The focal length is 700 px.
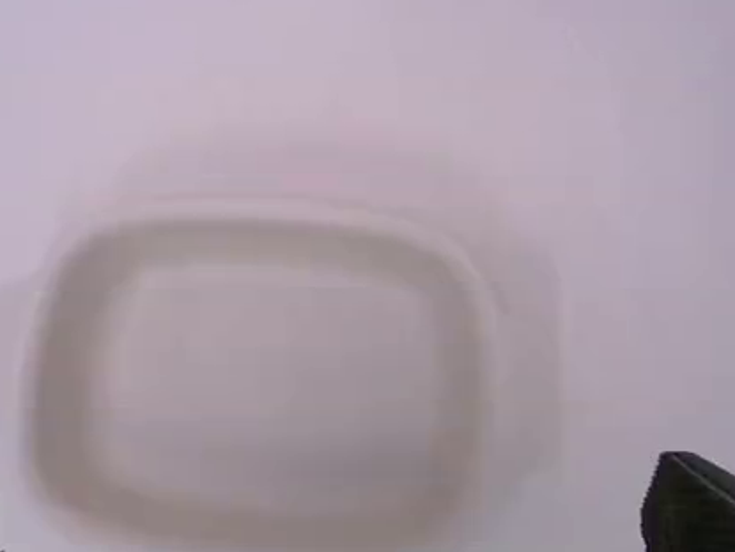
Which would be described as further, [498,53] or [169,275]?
[498,53]

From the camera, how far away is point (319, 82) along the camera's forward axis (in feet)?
1.151

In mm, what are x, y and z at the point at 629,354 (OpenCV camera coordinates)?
(118, 35, 325)

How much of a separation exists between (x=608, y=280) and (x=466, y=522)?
13.5 centimetres

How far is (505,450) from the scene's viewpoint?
1.028ft

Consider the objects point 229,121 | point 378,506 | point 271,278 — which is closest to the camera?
point 378,506

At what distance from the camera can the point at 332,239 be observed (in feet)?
1.003

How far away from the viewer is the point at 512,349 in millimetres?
324

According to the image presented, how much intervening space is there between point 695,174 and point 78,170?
0.996 ft

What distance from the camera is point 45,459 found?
0.909 feet

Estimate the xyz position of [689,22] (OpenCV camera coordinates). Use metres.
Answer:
(0.168, -0.133, 0.367)

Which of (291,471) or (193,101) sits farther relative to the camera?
(193,101)

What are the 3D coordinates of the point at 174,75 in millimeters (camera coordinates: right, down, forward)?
(-100, -104, 349)

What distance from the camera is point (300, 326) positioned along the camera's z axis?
0.319m

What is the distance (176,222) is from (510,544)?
198mm

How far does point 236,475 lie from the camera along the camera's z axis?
0.303 m

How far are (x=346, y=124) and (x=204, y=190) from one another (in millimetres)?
78

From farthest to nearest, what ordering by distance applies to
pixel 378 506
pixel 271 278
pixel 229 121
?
pixel 229 121 → pixel 271 278 → pixel 378 506

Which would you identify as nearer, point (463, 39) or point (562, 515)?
point (562, 515)

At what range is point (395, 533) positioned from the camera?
11.24 inches

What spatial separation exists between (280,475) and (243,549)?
0.037 metres

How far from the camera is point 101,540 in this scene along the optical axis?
26.4 cm

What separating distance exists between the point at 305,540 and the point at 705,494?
22.7 centimetres
